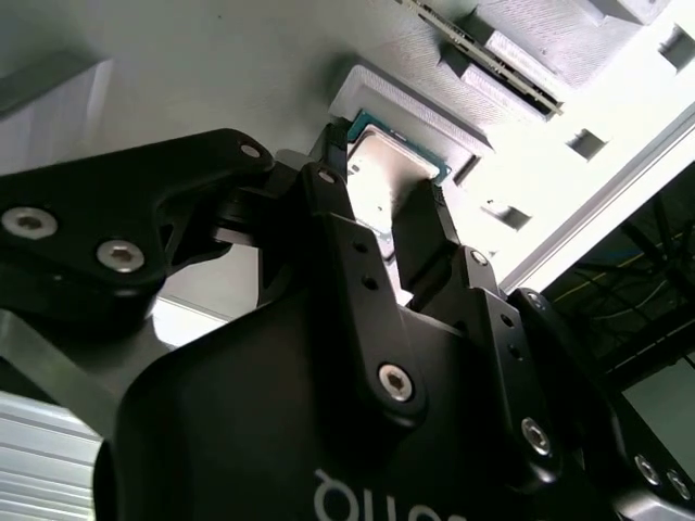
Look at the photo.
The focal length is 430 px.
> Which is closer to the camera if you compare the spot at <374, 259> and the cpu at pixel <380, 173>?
spot at <374, 259>
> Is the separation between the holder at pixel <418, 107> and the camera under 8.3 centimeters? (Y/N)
N.
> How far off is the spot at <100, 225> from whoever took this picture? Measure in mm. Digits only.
71
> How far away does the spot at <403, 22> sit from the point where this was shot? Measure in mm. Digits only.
134
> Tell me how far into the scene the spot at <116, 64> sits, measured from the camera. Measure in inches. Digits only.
5.5
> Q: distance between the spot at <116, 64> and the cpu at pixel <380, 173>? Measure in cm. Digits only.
9.4
